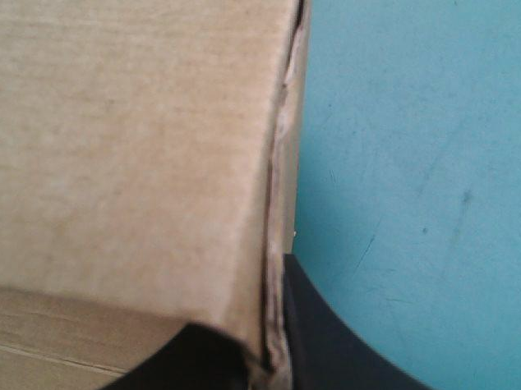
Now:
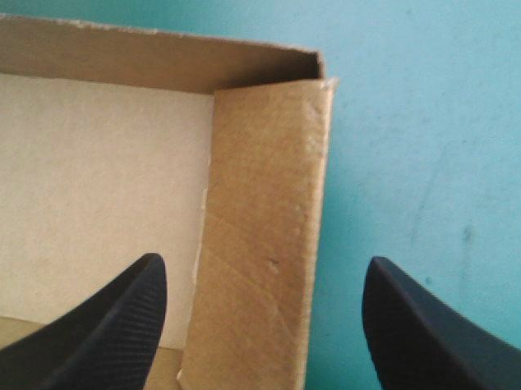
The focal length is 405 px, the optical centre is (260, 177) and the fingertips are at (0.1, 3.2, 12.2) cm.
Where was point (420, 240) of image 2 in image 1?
[425, 195]
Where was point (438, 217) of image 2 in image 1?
[444, 179]
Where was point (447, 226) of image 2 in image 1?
[450, 187]
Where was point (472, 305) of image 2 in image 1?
[456, 258]
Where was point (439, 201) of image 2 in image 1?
[448, 165]
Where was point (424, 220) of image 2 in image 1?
[432, 179]
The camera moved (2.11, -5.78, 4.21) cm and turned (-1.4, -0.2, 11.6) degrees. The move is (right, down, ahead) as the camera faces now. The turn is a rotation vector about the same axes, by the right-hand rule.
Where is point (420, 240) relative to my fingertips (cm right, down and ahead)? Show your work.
In image 1: (425, 195)
Lens distortion: small
Corrected for the turn = (425, 195) rotated by (1.4, 0.2, -11.6) degrees = (426, 151)
Parallax in y = 151 − 240 = -89 px
Pixels from centre = 151 − 177 = -26 px
Depth = (focal length × move down − pixels from centre × move ahead) / parallax = (405 × (-5.78) − (-26) × 4.21) / (-89) = (-2340.9 − (-109.46)) / (-89) = -2231.44 / (-89) = 25.1 cm
Right of the camera = (x − centre x) × depth / focal length = (420 − 260) × 25.1 / 405 = 9.9 cm
Down from the camera = (y − centre y) × depth / focal length = (240 − 177) × 25.1 / 405 = 3.9 cm
From the fingertips = (right, down, depth) − fingertips = (9.9, 3.9, 25.1) − (0.1, 3.2, 12.2) = (9.8, 0.7, 12.9) cm
Between the fingers? no
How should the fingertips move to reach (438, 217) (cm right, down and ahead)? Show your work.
In image 1: (444, 179)
Lens distortion: small
Corrected for the turn = (444, 179) rotated by (1.4, 0.2, -11.6) degrees = (442, 132)
Parallax in y = 132 − 217 = -85 px
Pixels from centre = 132 − 177 = -45 px
Depth = (focal length × move down − pixels from centre × move ahead) / parallax = (405 × (-5.78) − (-45) × 4.21) / (-85) = (-2340.9 − (-189.45)) / (-85) = -2151.45 / (-85) = 25.3 cm
Right of the camera = (x − centre x) × depth / focal length = (438 − 260) × 25.3 / 405 = 11.1 cm
Down from the camera = (y − centre y) × depth / focal length = (217 − 177) × 25.3 / 405 = 2.5 cm
From the fingertips = (right, down, depth) − fingertips = (11.1, 2.5, 25.3) − (0.1, 3.2, 12.2) = (11.0, -0.7, 13.1) cm
Between the fingers? no
